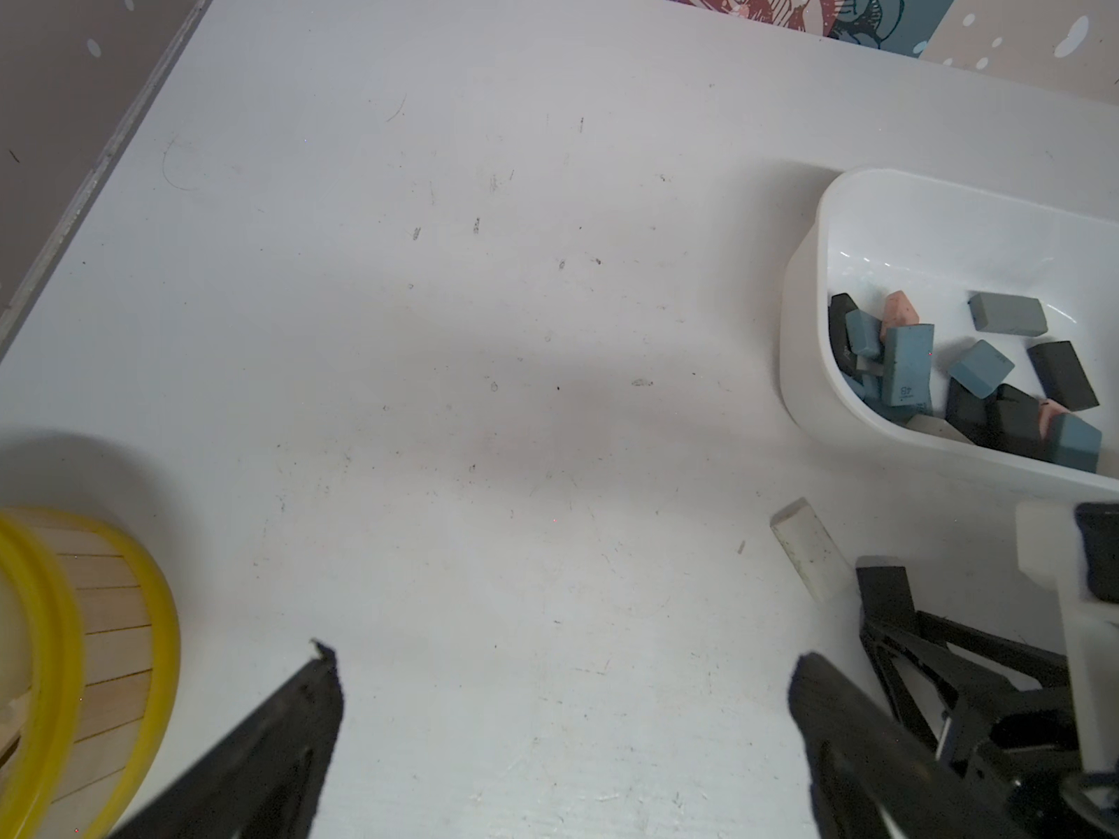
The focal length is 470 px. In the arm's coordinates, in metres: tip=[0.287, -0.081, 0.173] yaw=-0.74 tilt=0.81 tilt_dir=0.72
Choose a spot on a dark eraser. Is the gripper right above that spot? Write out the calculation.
Dark eraser: at (1054, 356)
Where the gripper would land: (525, 620)
Gap right in the image ≈ 0.350 m
Gap up in the image ≈ 0.149 m
Image right, in the arm's axes = (cos(yaw), sin(yaw)) = (cos(-0.74), sin(-0.74)) = (0.738, -0.674)
Image up, in the arm's axes = (-sin(yaw), cos(yaw)) = (0.674, 0.738)
Move = gap right × image right + gap up × image up = 0.350 × (0.738, -0.674) + 0.149 × (0.674, 0.738) = (0.359, -0.126) m
Goal = tip + move = (0.287, -0.081) + (0.359, -0.126) = (0.646, -0.207) m
Distance to move = √(0.359² + (-0.126)²) = 0.380 m
Lined up (within 0.02 m)? 0.380 ≥ 0.02, so no
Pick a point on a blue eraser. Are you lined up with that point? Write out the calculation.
Blue eraser: at (979, 371)
Where the gripper would land: (525, 620)
Gap right in the image ≈ 0.278 m
Gap up in the image ≈ 0.132 m
Image right, in the arm's axes = (cos(yaw), sin(yaw)) = (cos(-0.74), sin(-0.74)) = (0.738, -0.674)
Image up, in the arm's axes = (-sin(yaw), cos(yaw)) = (0.674, 0.738)
Move = gap right × image right + gap up × image up = 0.278 × (0.738, -0.674) + 0.132 × (0.674, 0.738) = (0.294, -0.090) m
Goal = tip + move = (0.287, -0.081) + (0.294, -0.090) = (0.581, -0.171) m
Distance to move = √(0.294² + (-0.090)²) = 0.307 m
Lined up (within 0.02 m)? 0.307 ≥ 0.02, so no
